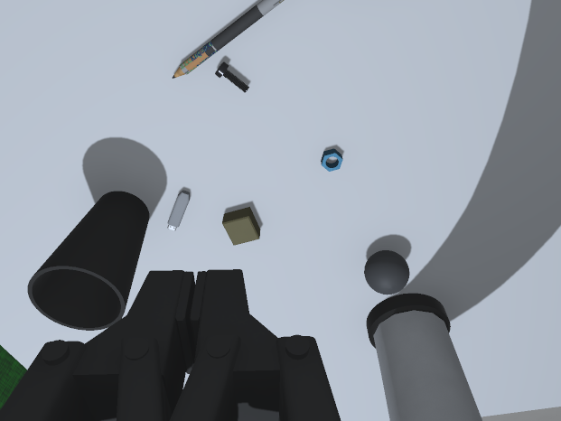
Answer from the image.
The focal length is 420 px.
Operator: I'm wondering how far the point at (200, 84) is from the block at pixel (241, 226).
Robot: Around 12.9 cm
Operator: How far is the cup at pixel (97, 255) from where the picture was taken?
Robot: Around 30.3 cm
Operator: Depth to the ball at pixel (387, 272), please.
Robot: Around 38.7 cm
Operator: How far off is the bolt at pixel (230, 77) from whoever took this picture?
Robot: Around 30.9 cm
Operator: The pen at pixel (231, 32) and the plug at pixel (178, 210): which of them is farther from the lens?
Robot: The plug
Operator: So is the block at pixel (241, 226) further from the camera than 20 cm, would you say? (Y/N)
Robot: Y
Operator: Which one is closer to the lens, the point at (144, 244) or the point at (186, 125), in this image?
Robot: The point at (186, 125)
